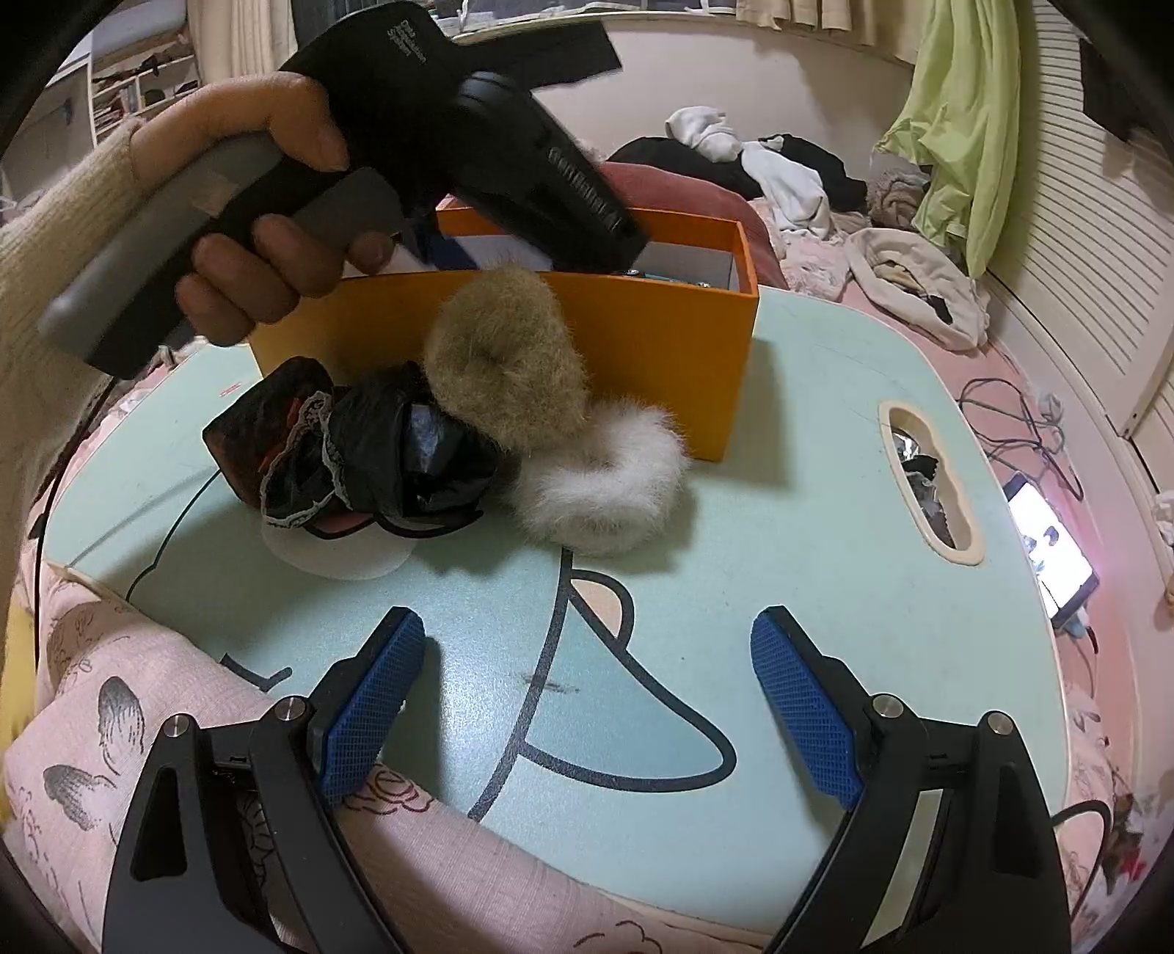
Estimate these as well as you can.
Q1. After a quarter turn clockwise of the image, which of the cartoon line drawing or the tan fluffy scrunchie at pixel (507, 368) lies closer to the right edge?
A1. The tan fluffy scrunchie

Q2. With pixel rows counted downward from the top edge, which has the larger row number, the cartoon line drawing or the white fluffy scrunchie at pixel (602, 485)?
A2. The cartoon line drawing

